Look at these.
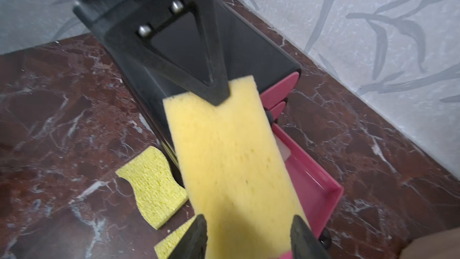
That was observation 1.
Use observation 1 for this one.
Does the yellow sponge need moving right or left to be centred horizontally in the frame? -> right
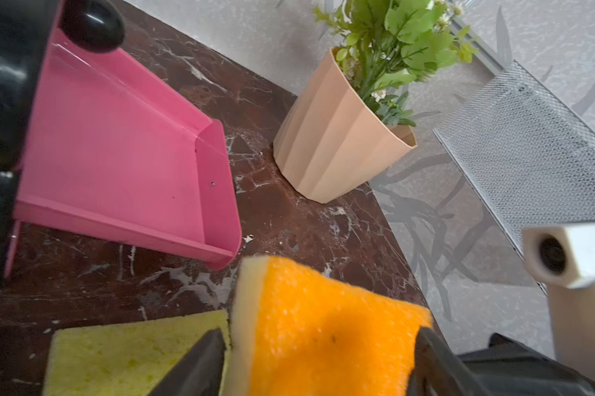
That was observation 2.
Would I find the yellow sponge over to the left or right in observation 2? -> left
